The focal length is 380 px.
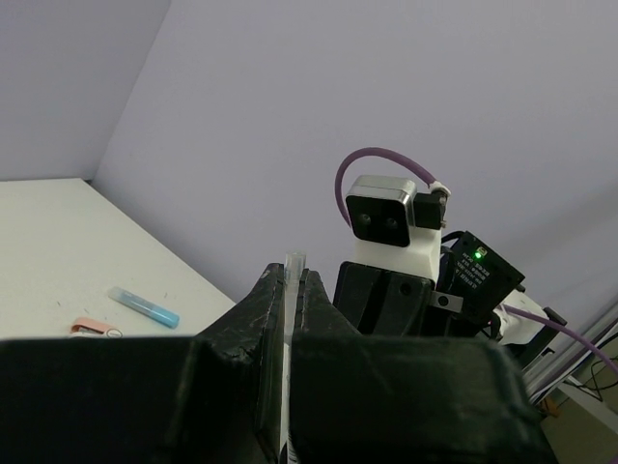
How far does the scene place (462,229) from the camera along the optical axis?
2.259 ft

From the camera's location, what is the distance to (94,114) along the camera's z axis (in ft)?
2.528

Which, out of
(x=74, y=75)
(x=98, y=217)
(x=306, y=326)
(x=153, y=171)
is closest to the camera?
(x=306, y=326)

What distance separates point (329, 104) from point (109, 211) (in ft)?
1.682

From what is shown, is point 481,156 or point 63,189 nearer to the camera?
point 481,156

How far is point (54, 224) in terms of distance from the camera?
67.2cm

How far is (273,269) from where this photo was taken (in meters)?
0.140

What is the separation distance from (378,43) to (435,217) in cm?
54.3

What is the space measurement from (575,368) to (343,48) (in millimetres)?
707

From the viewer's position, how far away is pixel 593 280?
25.48 inches

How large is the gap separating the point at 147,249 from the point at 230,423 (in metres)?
0.785

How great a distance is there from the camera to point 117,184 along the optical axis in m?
0.871

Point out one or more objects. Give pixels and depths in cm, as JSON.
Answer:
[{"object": "marker", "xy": [143, 305], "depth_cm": 61.4}, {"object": "block", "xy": [93, 330], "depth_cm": 50.7}]

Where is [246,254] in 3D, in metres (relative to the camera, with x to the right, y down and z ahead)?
(-0.134, 0.041, 0.814)

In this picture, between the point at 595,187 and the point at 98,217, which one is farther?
the point at 98,217

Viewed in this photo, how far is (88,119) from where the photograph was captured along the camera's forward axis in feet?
2.506

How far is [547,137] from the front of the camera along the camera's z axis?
625 mm

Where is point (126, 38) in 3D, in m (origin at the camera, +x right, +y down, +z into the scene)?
(-0.349, -0.377, 0.718)
